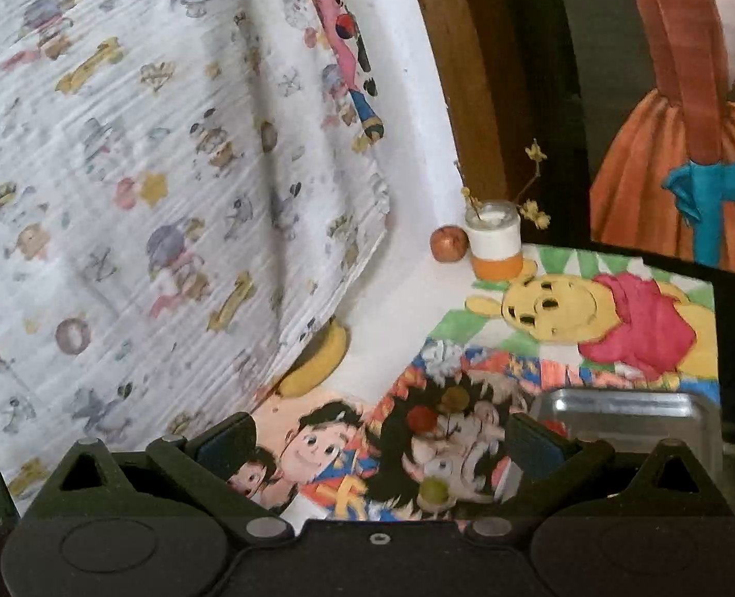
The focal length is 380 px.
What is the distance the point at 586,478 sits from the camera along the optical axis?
6.5cm

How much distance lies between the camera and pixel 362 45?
1.596 feet

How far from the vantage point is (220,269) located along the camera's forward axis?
374mm

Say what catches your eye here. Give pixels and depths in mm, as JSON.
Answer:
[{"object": "tray", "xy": [624, 412], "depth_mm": 312}, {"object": "green grape", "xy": [434, 491], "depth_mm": 324}]

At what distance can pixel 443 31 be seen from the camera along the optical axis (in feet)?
1.555

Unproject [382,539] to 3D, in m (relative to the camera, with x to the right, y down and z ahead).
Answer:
(0.002, 0.038, 0.052)

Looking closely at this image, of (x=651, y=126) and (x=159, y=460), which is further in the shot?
(x=651, y=126)

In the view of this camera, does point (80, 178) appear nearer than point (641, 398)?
Yes

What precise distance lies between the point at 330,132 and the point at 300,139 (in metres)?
0.040

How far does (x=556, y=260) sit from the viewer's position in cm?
55.7

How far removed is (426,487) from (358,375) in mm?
188

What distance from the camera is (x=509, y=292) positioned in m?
0.539

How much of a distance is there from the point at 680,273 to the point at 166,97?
91.2 centimetres

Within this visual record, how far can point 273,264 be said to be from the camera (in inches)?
16.98

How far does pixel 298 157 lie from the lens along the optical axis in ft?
1.442

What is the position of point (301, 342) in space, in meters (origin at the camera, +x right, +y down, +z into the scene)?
(-0.083, 0.056, 0.483)

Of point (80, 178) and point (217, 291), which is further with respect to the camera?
point (217, 291)

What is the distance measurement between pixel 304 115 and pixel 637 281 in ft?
1.649
